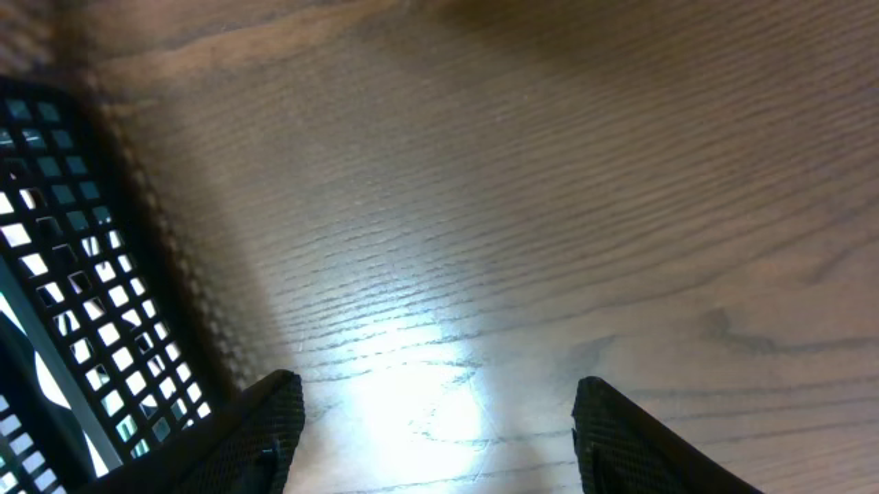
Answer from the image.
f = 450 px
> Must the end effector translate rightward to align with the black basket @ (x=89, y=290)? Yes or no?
no
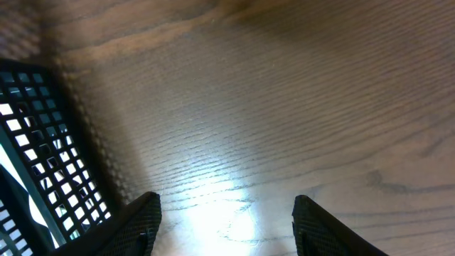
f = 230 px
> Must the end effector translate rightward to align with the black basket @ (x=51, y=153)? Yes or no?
no
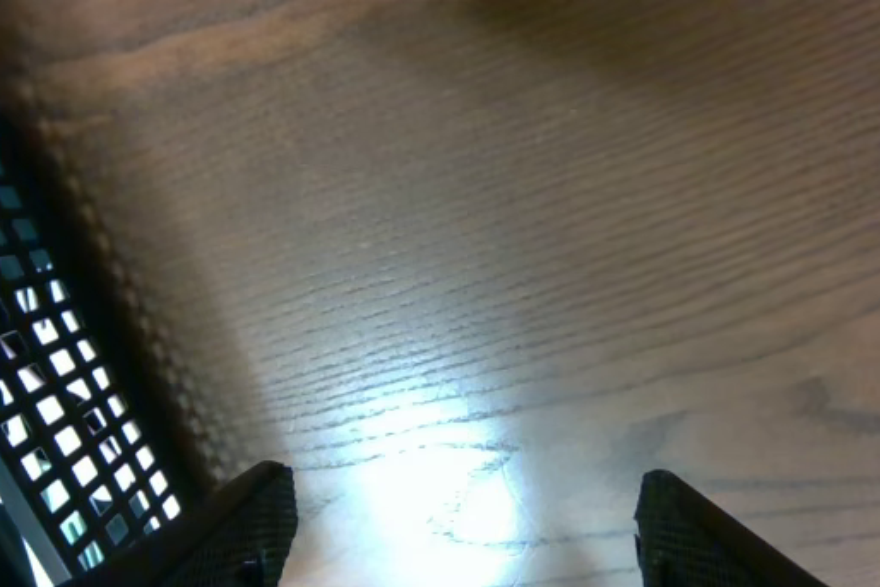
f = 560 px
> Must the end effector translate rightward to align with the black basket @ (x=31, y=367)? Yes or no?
no
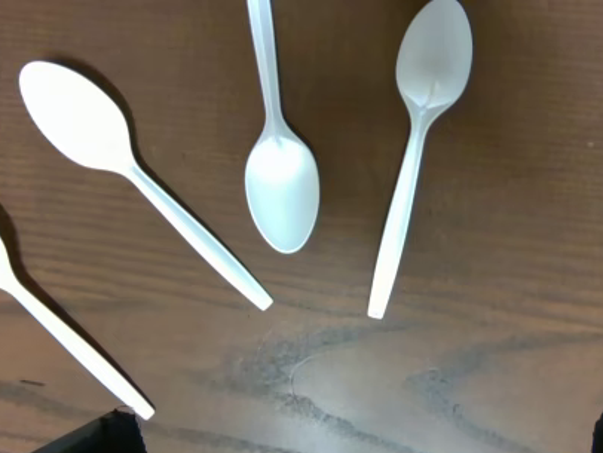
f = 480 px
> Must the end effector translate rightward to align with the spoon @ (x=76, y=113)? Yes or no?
no
